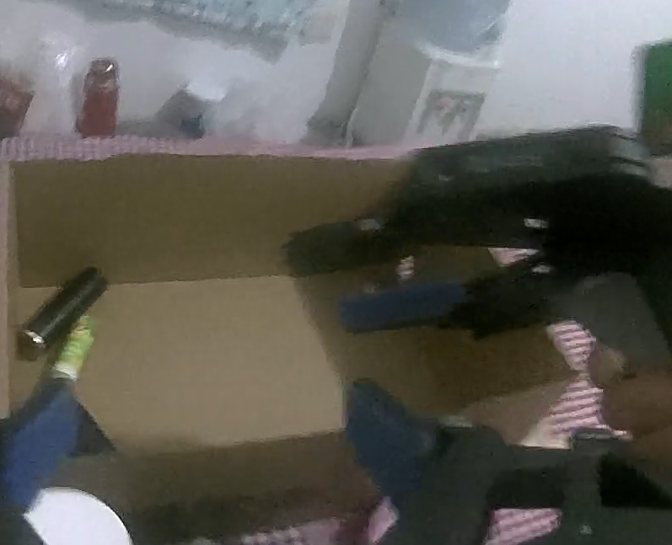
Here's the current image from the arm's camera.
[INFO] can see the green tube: Yep
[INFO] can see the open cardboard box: Yep
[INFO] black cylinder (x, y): (63, 308)
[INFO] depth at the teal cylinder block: No teal cylinder block visible
